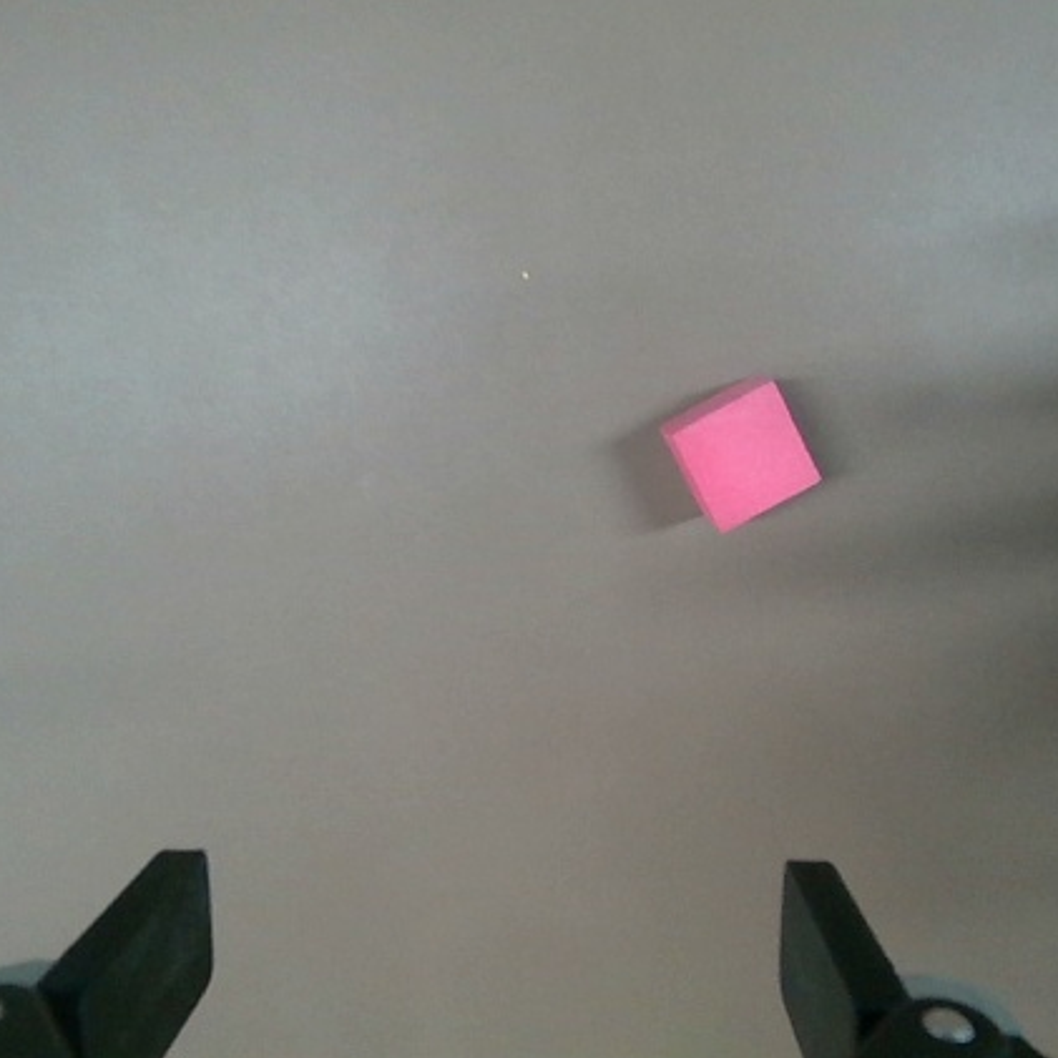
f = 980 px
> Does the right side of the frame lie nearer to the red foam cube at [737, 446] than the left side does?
yes
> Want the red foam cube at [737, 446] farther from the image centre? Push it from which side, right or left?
left
